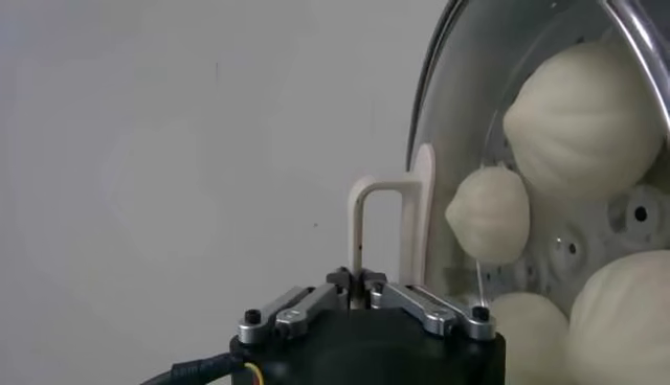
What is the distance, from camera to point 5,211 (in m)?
0.504

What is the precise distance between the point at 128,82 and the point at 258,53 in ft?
0.604

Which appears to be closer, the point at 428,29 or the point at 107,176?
the point at 428,29

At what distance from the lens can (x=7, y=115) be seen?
0.471 m

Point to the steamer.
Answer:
(550, 225)

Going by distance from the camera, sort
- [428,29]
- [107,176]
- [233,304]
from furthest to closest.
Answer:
[233,304] > [107,176] > [428,29]

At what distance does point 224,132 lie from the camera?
1.572ft

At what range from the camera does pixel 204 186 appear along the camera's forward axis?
1.644 feet

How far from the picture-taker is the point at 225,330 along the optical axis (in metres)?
0.564

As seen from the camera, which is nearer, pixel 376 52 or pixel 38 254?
pixel 376 52

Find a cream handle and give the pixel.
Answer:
(356, 229)

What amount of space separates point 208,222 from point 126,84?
220 millimetres

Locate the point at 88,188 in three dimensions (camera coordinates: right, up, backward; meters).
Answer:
(-0.367, 0.010, -0.500)

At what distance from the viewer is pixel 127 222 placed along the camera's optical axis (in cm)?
51.2

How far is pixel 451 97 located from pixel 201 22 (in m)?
0.348

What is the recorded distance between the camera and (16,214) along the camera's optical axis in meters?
0.505

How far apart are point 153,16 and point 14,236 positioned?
39.1 cm

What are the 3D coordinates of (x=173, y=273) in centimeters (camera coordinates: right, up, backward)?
(-25.9, -12.2, -53.7)

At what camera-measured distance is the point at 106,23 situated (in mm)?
447
